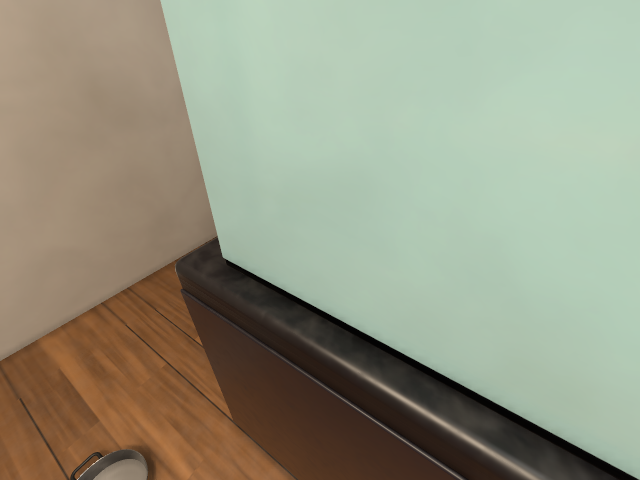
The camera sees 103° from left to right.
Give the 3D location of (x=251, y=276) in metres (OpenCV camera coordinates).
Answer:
(-0.119, 0.063, 0.446)

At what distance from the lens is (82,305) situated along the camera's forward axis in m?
1.294

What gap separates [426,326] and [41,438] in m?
1.373

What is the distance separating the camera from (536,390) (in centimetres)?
24.9

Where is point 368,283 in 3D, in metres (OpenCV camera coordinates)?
(0.057, 0.051, 0.302)

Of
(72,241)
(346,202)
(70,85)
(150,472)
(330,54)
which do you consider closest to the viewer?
(330,54)

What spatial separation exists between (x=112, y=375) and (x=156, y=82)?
133.5cm

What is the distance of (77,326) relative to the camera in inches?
49.04

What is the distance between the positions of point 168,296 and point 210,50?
1.451 m

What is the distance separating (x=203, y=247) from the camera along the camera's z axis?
0.528 m

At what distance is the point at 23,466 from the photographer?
0.828 metres

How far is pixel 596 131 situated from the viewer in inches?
5.76

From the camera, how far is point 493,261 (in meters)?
0.212

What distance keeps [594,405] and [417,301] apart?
165mm

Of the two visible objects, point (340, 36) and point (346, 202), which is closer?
point (340, 36)

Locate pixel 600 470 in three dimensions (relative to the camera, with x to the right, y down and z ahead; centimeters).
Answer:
(28.3, 23.2, 25.9)

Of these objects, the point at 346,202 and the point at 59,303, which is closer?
the point at 346,202

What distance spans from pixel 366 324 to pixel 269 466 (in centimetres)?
84.7

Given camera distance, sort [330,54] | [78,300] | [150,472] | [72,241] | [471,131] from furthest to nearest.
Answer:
[78,300] → [72,241] → [150,472] → [330,54] → [471,131]

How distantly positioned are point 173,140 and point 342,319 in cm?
147.7

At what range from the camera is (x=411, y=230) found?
23.9cm

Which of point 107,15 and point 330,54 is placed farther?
point 107,15

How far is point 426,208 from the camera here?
22.1cm
